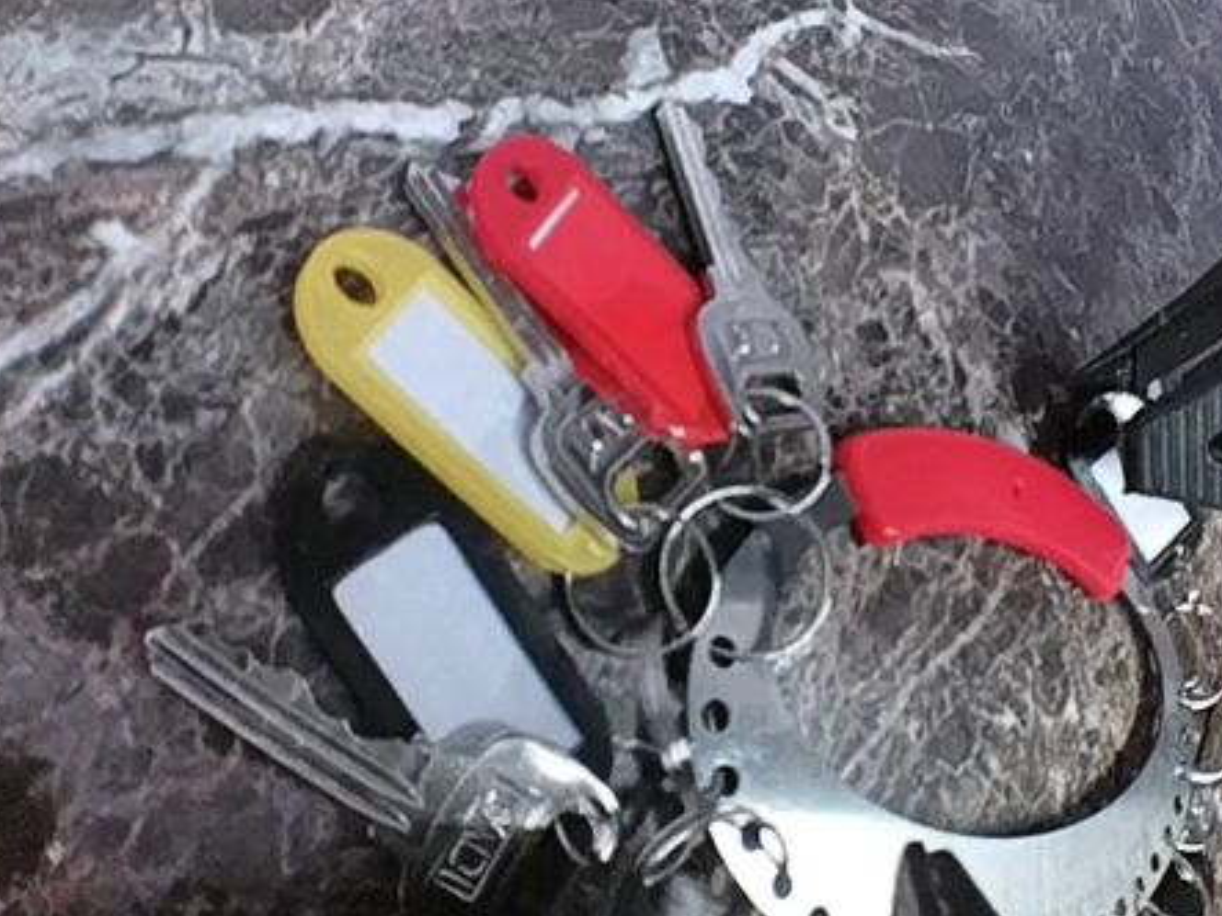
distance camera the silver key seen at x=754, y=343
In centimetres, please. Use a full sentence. Relative to the camera, the silver key seen at x=754, y=343 sits at a depth of 13.2 cm.
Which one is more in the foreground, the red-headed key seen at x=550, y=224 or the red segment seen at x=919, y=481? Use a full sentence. Comparing the red-headed key seen at x=550, y=224 and the red segment seen at x=919, y=481, the smaller distance from the camera belongs to the red-headed key.
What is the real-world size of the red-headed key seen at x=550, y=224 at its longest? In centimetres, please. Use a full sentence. Tip to tip, the red-headed key seen at x=550, y=224 measures about 4.8 cm.
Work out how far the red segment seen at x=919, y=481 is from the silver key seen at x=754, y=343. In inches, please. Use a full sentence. The Euclidean distance from the red segment seen at x=919, y=481 to the silver key seen at x=754, y=343 measures 1.3 in.
